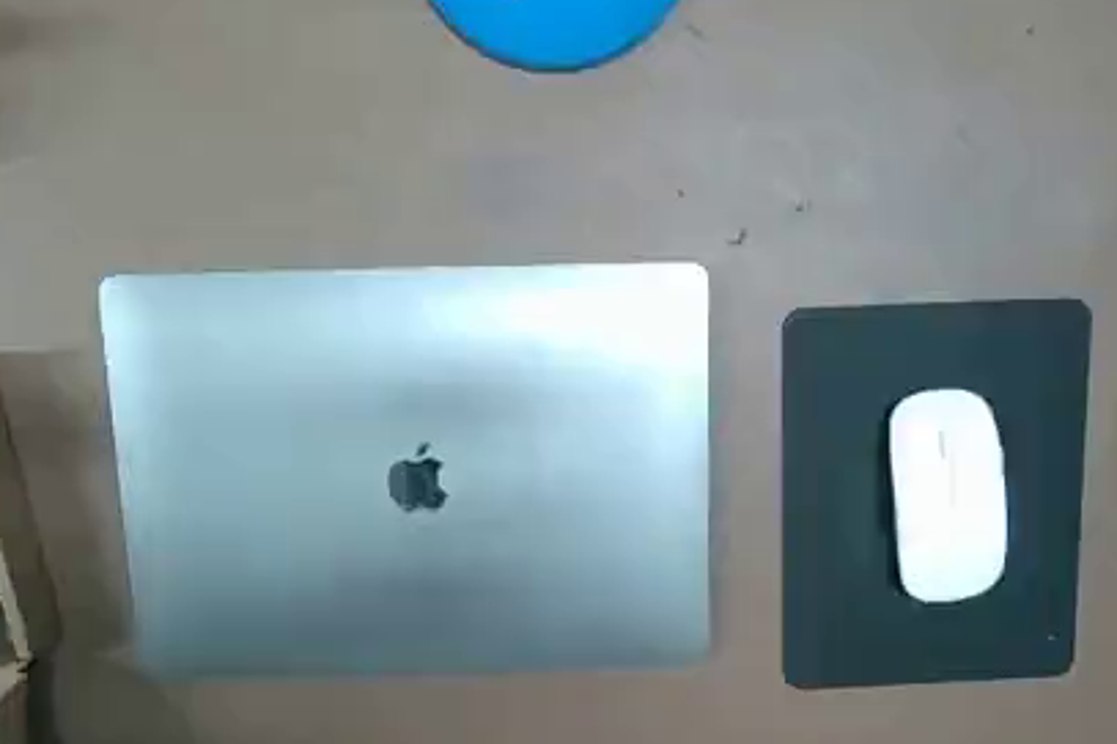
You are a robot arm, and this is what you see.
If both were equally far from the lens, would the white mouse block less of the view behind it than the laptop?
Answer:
yes
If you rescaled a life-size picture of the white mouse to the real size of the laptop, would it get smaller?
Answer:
no
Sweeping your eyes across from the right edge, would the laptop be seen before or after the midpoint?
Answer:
after
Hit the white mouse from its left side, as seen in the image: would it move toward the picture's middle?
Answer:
no
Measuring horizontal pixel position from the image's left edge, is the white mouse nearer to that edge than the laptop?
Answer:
no
